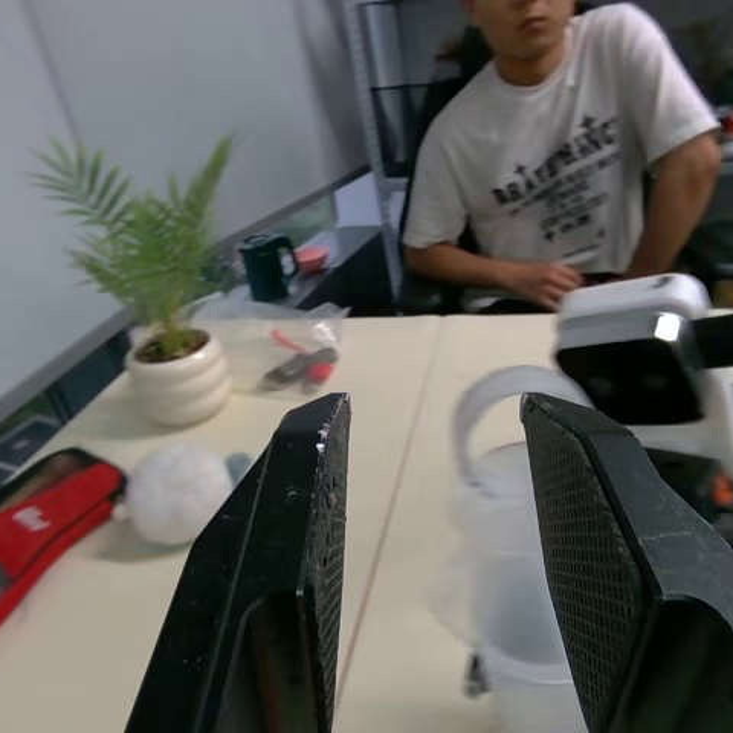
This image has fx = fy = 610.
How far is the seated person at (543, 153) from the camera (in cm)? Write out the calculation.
Physical size ≈ 49.0 cm
Opposite edges: (428, 129), (712, 189)
Apparent size = √((712 - 428)² + (189 - 129)²) = 290 px
Depth = focal length · physical size / apparent size = 610 · 49.0 / 290 = 103.1 cm
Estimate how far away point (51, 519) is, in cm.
48.8
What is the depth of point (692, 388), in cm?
19.3
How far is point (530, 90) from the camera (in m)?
0.992
